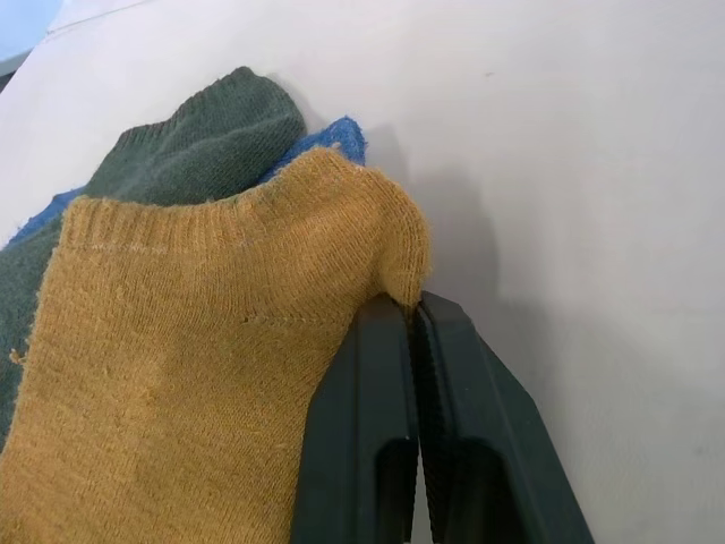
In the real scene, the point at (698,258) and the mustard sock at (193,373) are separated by twelve centimetres, point to point.
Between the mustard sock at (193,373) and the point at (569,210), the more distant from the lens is the point at (569,210).
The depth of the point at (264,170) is fifteen centimetres.
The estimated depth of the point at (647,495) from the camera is nine centimetres.
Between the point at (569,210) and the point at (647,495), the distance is seven centimetres.
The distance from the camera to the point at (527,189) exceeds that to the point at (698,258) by three centimetres.
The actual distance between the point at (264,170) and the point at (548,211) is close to nine centimetres.
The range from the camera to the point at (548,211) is thirteen centimetres.
